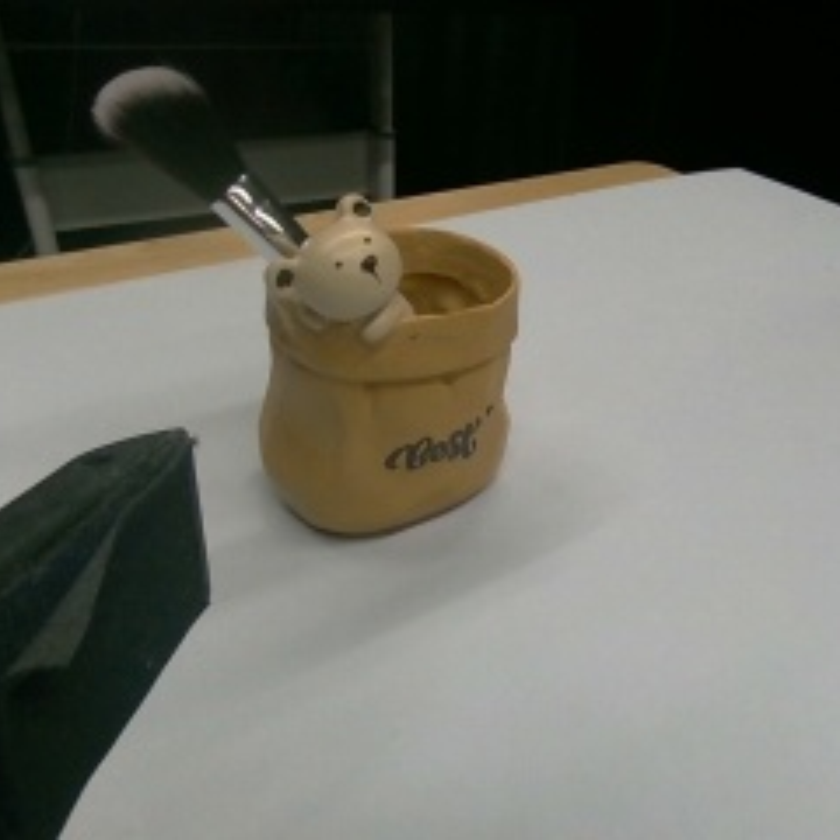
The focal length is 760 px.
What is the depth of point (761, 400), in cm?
34.0
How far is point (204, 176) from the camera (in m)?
0.202
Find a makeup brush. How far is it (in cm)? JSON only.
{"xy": [152, 106], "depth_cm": 19.1}
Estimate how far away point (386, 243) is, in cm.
19.6
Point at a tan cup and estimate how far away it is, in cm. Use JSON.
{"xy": [383, 421], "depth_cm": 22.1}
